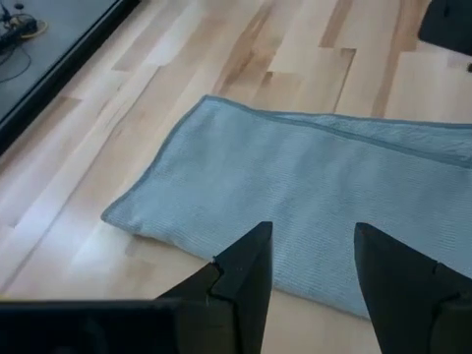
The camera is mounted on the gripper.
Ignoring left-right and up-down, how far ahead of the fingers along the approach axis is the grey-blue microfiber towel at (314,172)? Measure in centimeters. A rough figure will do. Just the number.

15

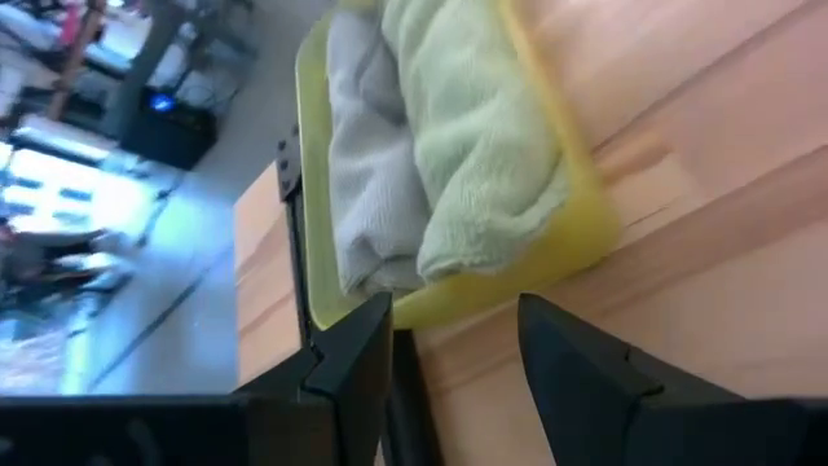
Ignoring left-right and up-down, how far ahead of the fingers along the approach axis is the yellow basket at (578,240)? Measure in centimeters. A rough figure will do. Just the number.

5

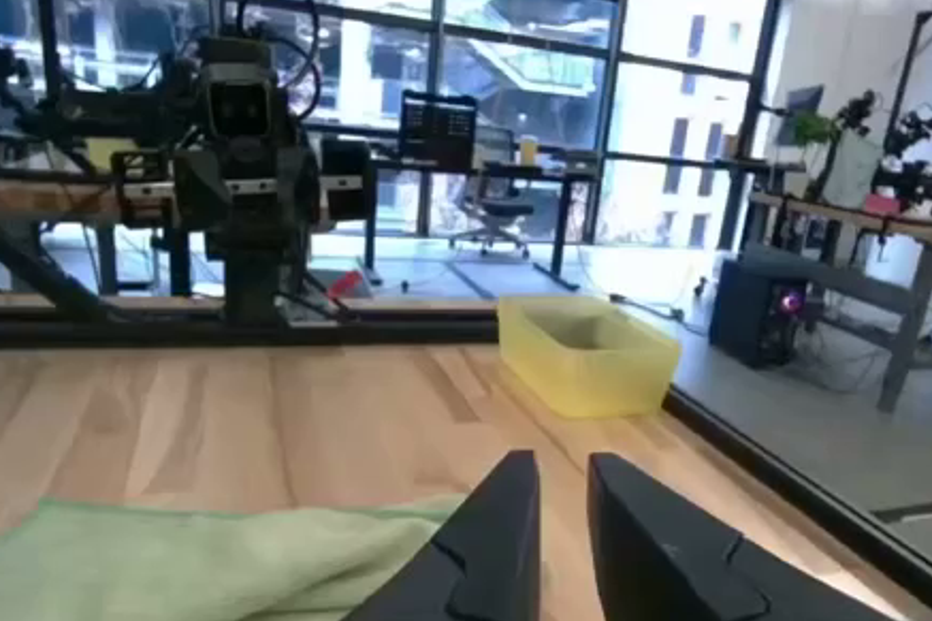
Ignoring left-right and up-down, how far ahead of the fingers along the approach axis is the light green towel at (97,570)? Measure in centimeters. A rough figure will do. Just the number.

19

